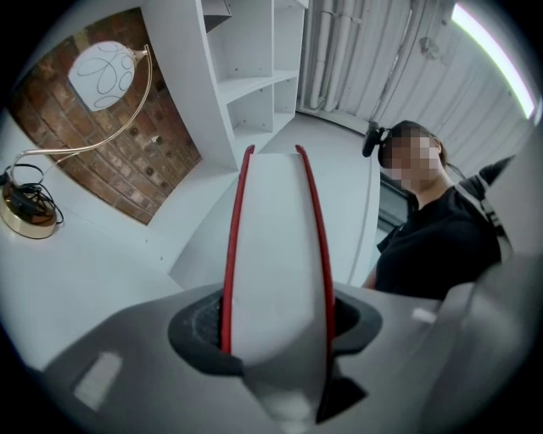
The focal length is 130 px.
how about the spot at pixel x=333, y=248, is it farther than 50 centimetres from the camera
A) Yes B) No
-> A)
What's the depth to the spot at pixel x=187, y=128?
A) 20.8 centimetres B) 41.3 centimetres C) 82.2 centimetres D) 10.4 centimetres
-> B)
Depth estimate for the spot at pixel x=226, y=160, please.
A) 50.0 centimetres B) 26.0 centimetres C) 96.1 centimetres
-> A)
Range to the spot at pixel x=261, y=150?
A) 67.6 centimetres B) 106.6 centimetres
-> B)
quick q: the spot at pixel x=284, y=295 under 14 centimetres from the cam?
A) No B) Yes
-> B)
